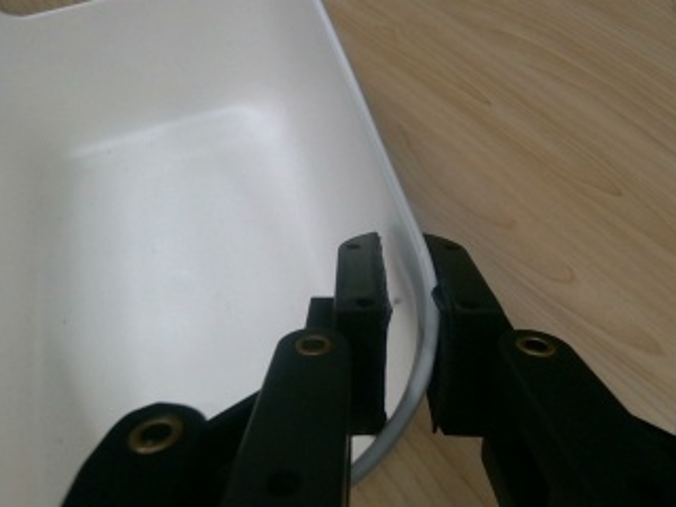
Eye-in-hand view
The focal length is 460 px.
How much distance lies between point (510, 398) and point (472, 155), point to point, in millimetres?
234mm
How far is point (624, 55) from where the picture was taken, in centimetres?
30.8cm
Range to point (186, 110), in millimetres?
285mm
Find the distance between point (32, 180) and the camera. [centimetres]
27.3cm
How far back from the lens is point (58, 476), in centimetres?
20.5cm
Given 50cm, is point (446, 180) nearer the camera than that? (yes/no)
yes
